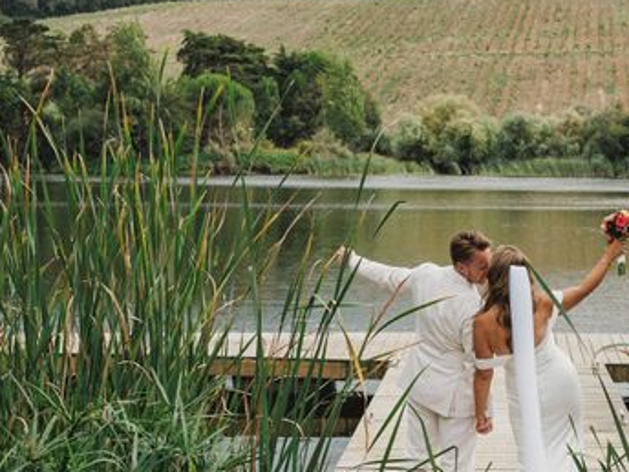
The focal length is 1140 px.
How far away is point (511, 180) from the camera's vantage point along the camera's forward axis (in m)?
42.5

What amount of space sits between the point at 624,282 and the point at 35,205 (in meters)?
14.4

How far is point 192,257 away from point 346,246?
13.0 inches

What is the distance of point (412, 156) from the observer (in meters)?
47.2

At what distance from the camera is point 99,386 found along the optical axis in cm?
241

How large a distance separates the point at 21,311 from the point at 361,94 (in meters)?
49.3

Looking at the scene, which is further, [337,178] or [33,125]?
[337,178]

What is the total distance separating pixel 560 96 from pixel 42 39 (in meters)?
24.1

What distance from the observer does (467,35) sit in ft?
226

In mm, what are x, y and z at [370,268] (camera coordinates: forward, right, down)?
(4399, 218, 120)

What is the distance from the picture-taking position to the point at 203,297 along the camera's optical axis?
8.21 ft

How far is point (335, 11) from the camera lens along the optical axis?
79324mm

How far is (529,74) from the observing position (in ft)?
195

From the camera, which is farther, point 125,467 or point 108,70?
point 108,70

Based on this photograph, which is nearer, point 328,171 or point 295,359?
point 295,359

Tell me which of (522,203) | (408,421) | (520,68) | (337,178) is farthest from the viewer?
(520,68)

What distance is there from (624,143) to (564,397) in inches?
1599

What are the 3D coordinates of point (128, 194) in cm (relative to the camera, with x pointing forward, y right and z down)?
(256, -39, -9)

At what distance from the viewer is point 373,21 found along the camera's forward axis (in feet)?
248

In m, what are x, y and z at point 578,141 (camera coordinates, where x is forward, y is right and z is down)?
(45.37, 10.74, -3.80)

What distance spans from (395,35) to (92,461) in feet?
232

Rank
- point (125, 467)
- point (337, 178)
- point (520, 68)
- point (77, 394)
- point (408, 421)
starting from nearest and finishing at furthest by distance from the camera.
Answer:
point (125, 467)
point (77, 394)
point (408, 421)
point (337, 178)
point (520, 68)

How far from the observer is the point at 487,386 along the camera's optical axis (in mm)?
4802
